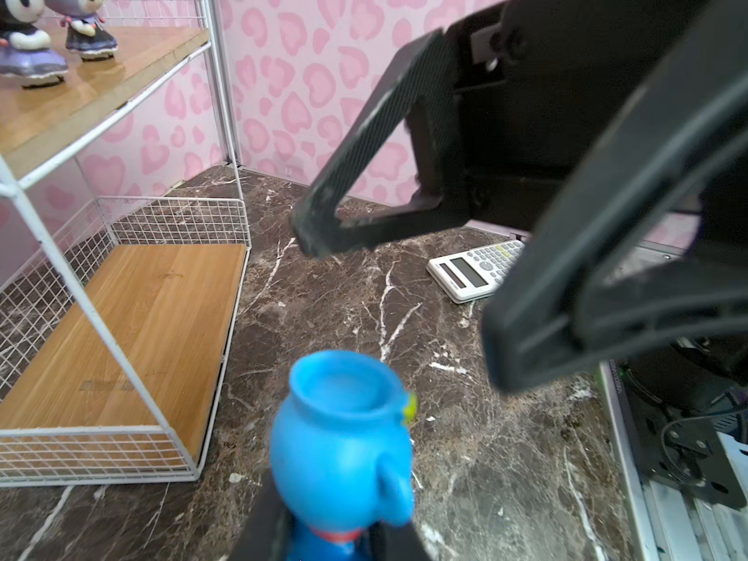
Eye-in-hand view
In this view, is the white calculator near (474,269) located to the right of the fingertips?
Yep.
Horizontally in the photo, is the path from the blue toy near (341,438) to the white calculator near (474,269) to the right or to the left?
Right.
Which direction on screen, down or up, brings the blue toy near (341,438) to the white calculator near (474,269)?
Up.
Answer farther or closer: relative to the camera, which way must the blue toy near (341,438) move to reach the white calculator near (474,269)?
Farther.
